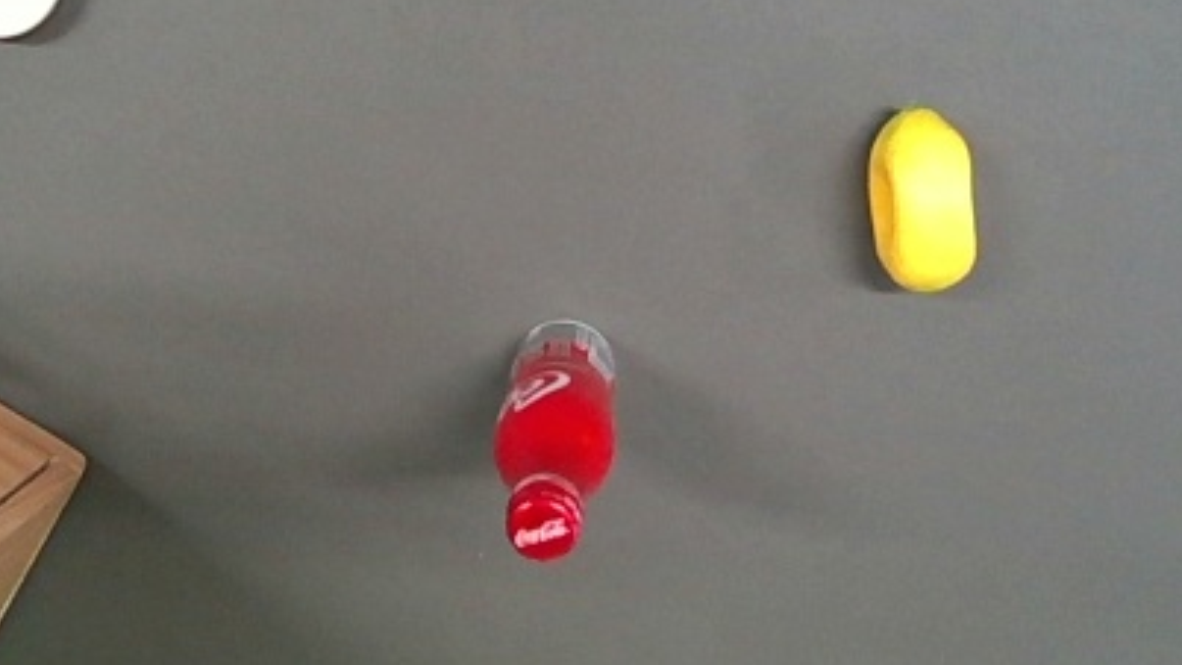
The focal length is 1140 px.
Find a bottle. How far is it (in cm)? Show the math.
Position in the image: (557, 439)
Edge pixels: (495, 441), (615, 441)
Size in pixels = 615 - 495 = 120 px
Physical size ≈ 5.2 cm
Depth = focal length · physical size / size in pixels = 1140 · 5.2 / 120 = 49.4 cm
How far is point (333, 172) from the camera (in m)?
0.56
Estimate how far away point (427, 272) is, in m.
0.57
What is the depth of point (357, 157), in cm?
55.8
